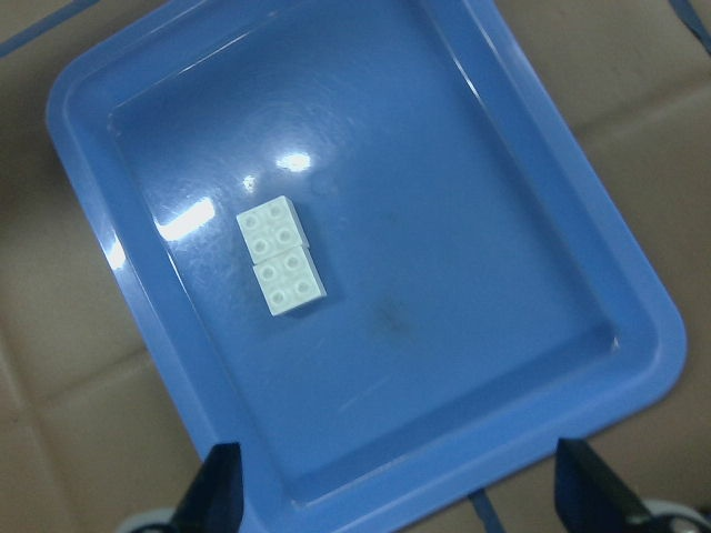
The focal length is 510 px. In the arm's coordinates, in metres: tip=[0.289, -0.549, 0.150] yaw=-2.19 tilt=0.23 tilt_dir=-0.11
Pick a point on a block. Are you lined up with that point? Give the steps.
Block: at (290, 282)
Spot straight below the gripper: (408, 392)
Gap right in the image ≈ -0.066 m
Gap up in the image ≈ 0.065 m
Image right, in the arm's axes = (cos(yaw), sin(yaw)) = (cos(-2.19), sin(-2.19)) = (-0.580, -0.814)
Image up, in the arm's axes = (-sin(yaw), cos(yaw)) = (0.814, -0.580)
Move = gap right × image right + gap up × image up = -0.066 × (-0.580, -0.814) + 0.065 × (0.814, -0.580) = (0.091, 0.016) m
Target = tip + move = (0.289, -0.549) + (0.091, 0.016) = (0.380, -0.533) m
Length of the move = √(0.091² + 0.016²) = 0.092 m
Lined up (within 0.02 m)? 0.092 ≥ 0.02, so no
